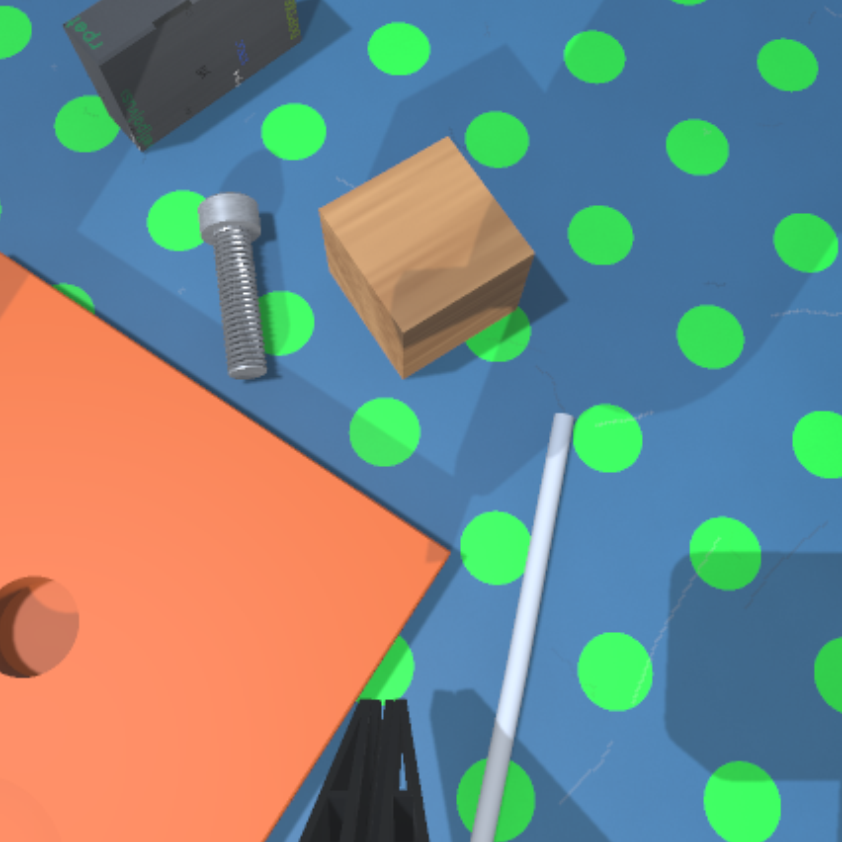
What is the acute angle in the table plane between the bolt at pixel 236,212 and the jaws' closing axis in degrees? 81
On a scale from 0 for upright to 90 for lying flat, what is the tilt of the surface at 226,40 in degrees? 0
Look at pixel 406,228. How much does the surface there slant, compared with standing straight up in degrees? 90
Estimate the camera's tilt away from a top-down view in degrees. 14
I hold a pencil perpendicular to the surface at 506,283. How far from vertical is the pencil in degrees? 90
